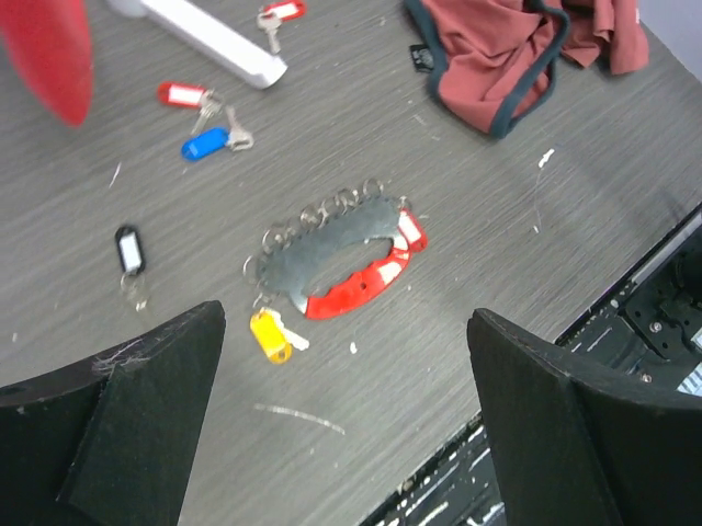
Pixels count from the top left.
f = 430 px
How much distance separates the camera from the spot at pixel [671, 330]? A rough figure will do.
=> Approx. 43cm
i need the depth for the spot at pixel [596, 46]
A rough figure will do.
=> Approx. 51cm
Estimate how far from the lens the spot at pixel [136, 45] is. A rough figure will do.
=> Approx. 44cm
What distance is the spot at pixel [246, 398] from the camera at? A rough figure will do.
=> Approx. 36cm
